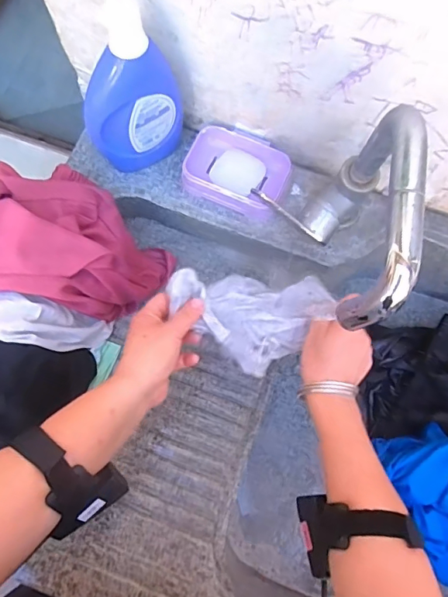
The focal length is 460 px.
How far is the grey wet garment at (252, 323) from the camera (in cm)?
49.6
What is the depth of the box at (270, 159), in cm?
57.1
